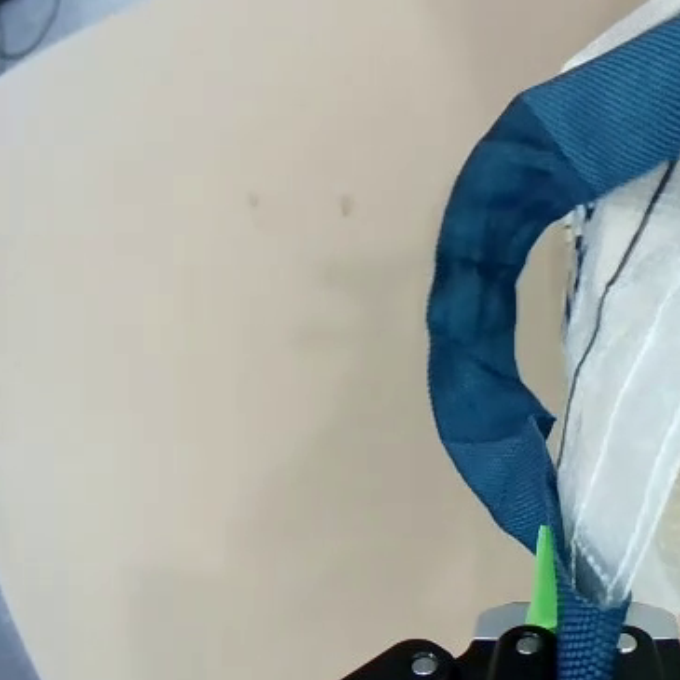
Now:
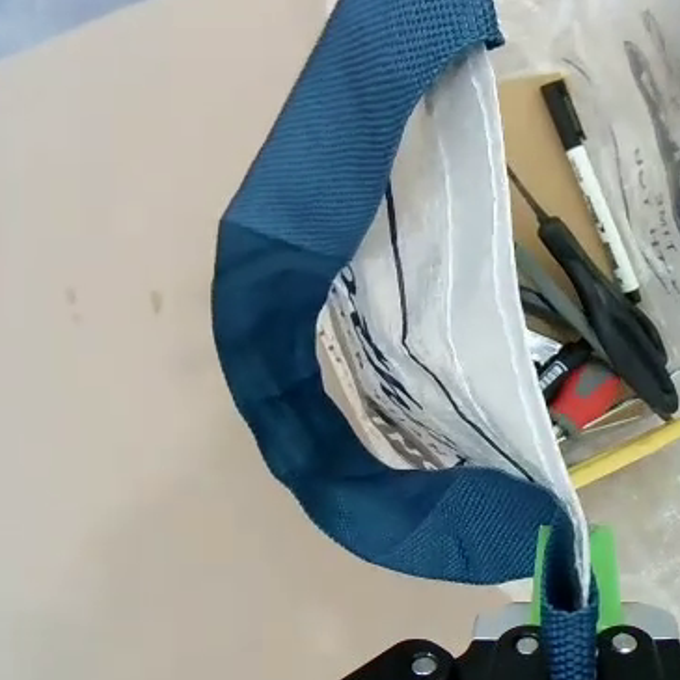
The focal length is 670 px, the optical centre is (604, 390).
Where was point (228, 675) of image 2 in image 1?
[389, 560]
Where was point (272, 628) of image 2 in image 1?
[441, 512]
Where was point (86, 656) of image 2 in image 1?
[238, 539]
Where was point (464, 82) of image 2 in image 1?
moved
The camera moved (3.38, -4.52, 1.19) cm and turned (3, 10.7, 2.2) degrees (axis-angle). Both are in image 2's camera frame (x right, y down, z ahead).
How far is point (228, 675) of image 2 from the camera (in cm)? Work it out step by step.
Same point in image 1: (389, 560)
Lens distortion: too large to triangulate
Depth by eye: about 35.1 cm
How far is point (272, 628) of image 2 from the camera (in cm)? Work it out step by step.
Same point in image 1: (441, 512)
Lens distortion: too large to triangulate
Depth by eye: about 36.1 cm
